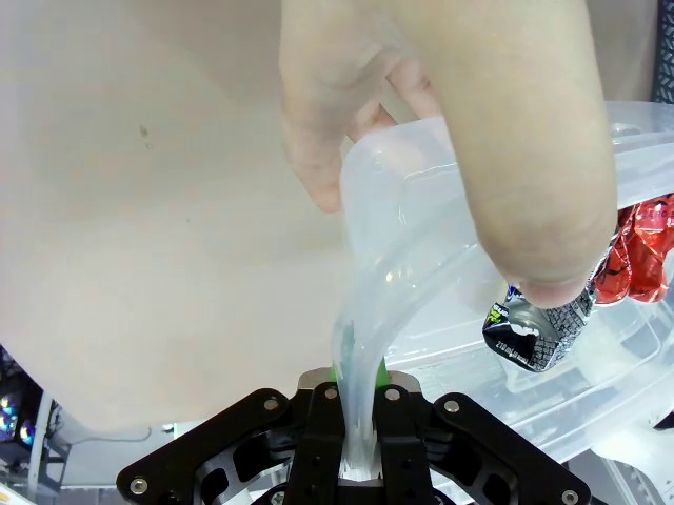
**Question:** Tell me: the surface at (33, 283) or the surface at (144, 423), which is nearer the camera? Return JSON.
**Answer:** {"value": "surface at (33, 283)"}

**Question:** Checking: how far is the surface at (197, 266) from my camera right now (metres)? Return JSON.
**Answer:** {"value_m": 0.359}

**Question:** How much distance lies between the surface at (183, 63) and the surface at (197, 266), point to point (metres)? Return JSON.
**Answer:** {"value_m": 0.194}

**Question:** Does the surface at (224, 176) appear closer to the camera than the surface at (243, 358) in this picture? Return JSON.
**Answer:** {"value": true}

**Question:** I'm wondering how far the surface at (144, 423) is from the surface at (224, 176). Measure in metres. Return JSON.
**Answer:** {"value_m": 0.441}

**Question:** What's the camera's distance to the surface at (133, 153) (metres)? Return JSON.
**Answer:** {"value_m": 0.275}

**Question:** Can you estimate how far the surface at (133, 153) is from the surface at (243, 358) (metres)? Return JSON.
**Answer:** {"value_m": 0.285}

